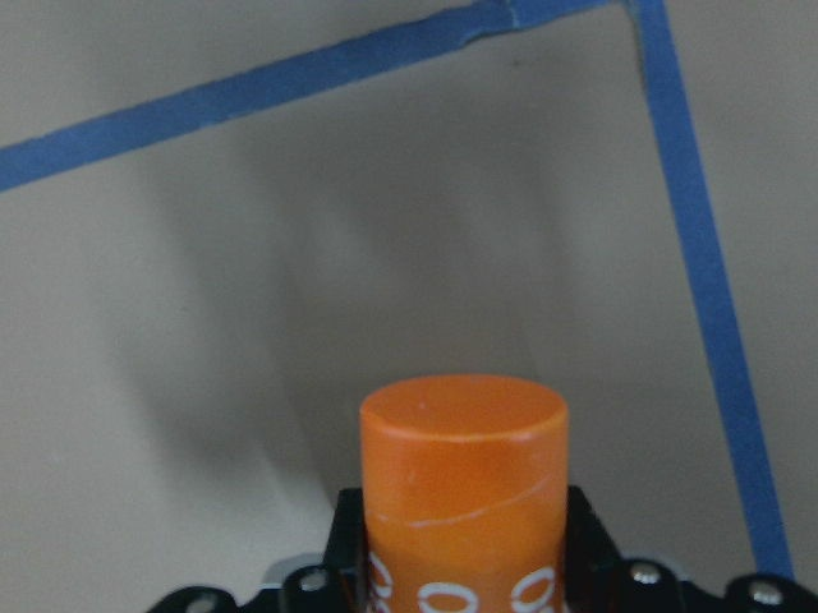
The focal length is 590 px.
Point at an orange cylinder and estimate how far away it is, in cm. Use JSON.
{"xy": [464, 452], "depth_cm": 11.6}
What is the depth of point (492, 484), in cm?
11.6
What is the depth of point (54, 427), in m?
0.156
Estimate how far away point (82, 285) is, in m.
0.151
